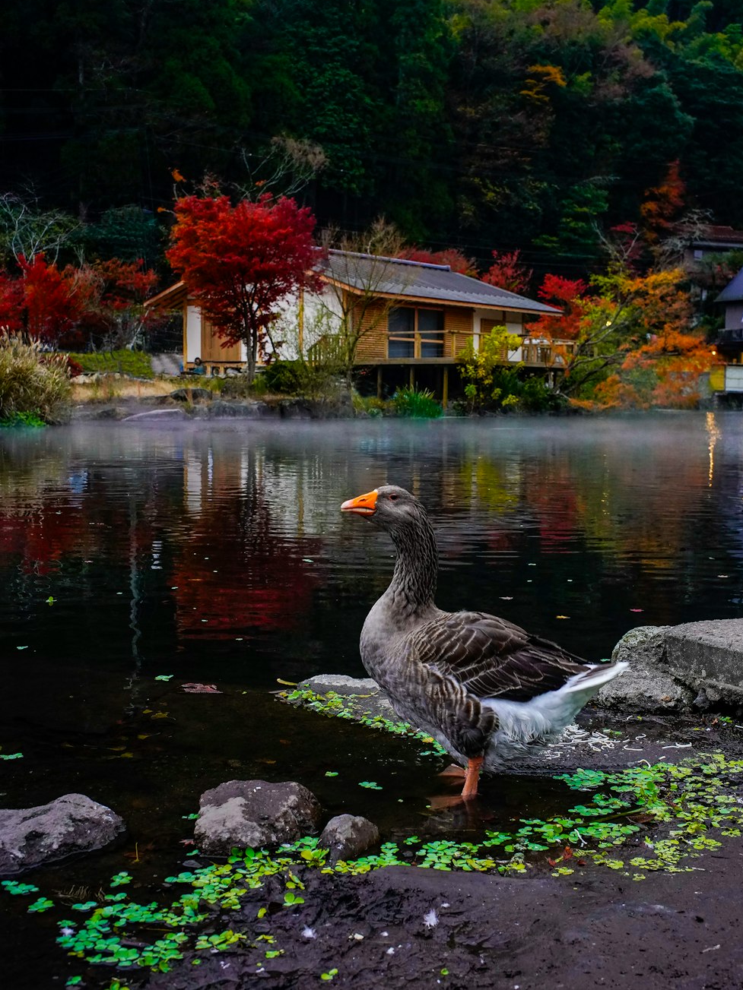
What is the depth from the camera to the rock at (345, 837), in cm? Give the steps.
Edges: (319, 838), (379, 838)
True size parallel to the image plane ≈ 22.0 cm
Size in pixels = 379 − 319 = 60 px
Focal length ≈ 1040 px
Depth = focal length × true size ÷ size in pixels = 1040 × 22.0 ÷ 60 = 381.3 cm
